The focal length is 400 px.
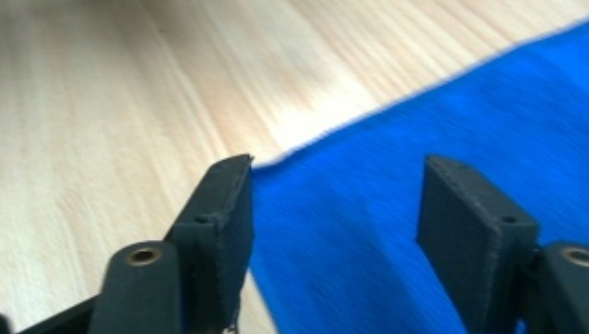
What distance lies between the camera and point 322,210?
148 mm

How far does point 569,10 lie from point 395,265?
16.5cm

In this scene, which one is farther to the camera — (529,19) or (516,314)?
(529,19)

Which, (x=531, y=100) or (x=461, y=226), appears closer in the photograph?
(x=461, y=226)

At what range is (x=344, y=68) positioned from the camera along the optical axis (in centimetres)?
18.4

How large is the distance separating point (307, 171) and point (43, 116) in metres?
0.122

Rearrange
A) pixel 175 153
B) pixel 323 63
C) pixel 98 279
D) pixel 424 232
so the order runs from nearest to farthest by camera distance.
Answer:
pixel 424 232 → pixel 98 279 → pixel 175 153 → pixel 323 63

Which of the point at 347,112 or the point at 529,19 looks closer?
the point at 347,112

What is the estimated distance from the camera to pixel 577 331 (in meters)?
0.051

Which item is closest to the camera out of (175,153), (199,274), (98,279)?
(199,274)

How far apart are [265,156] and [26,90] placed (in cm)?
12.1

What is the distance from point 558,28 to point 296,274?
0.174 metres

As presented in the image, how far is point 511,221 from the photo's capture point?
0.070m

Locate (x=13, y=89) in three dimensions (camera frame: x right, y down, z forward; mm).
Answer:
(-132, -37, 189)

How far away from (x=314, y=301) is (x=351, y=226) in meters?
0.029

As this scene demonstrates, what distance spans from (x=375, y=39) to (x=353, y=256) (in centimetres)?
10.9

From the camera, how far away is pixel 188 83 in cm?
18.5

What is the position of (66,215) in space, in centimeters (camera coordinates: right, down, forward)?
(-8.7, 1.9, 15.4)

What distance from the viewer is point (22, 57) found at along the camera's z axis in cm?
20.0

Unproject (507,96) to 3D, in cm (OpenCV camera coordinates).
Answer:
(9.2, -3.0, 16.8)

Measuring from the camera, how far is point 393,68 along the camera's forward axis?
0.182 metres

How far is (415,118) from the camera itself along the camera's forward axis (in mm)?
167

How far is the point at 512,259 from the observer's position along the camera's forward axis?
69 millimetres
